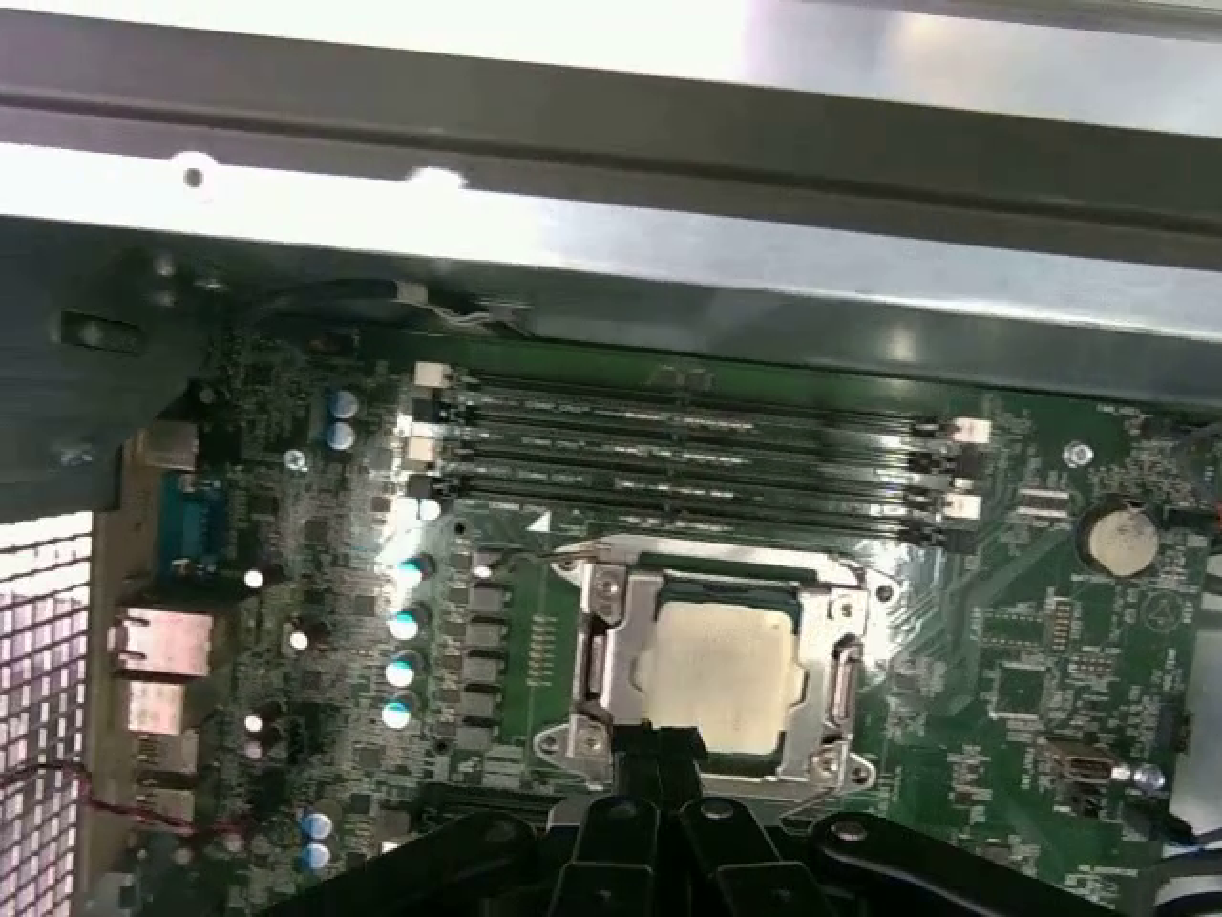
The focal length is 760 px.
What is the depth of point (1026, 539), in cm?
22.7
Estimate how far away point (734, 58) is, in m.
0.243
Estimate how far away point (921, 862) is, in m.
0.103
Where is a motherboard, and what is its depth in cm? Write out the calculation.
Position in the image: (451, 554)
Edge pixels: (124, 624), (1193, 610)
Size in pixels = √((1193 - 124)² + (624 - 610)²) = 1069 px
Actual size ≈ 30.8 cm
Depth = focal length · actual size / size in pixels = 760 · 30.8 / 1069 = 21.9 cm
